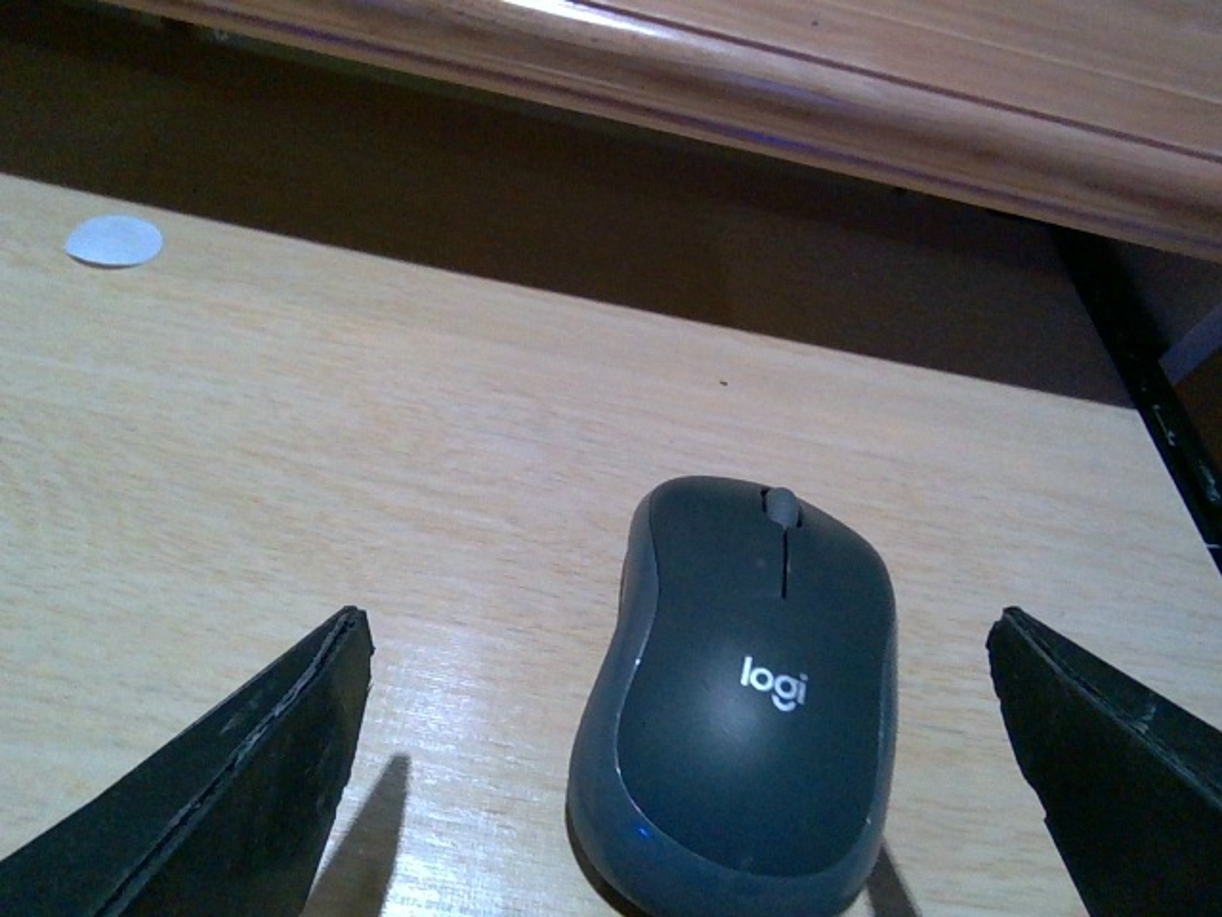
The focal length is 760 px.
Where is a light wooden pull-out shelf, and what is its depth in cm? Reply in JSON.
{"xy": [287, 421], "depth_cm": 18.8}
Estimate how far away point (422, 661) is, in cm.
15.3
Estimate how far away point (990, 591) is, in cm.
19.0
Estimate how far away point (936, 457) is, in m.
0.219
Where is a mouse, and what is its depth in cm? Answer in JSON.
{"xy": [747, 707], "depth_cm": 12.3}
